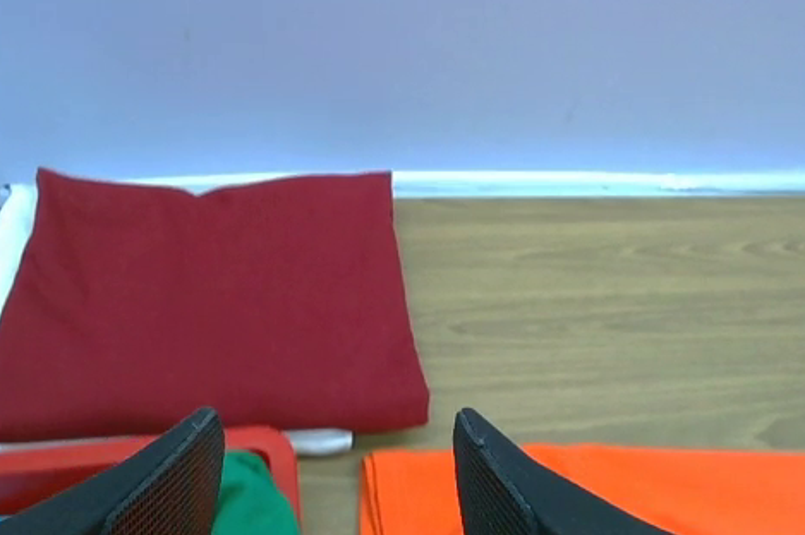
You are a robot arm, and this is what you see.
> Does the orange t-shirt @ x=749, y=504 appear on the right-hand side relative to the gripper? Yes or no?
yes
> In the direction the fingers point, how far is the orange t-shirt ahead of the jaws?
It's 0.106 meters.
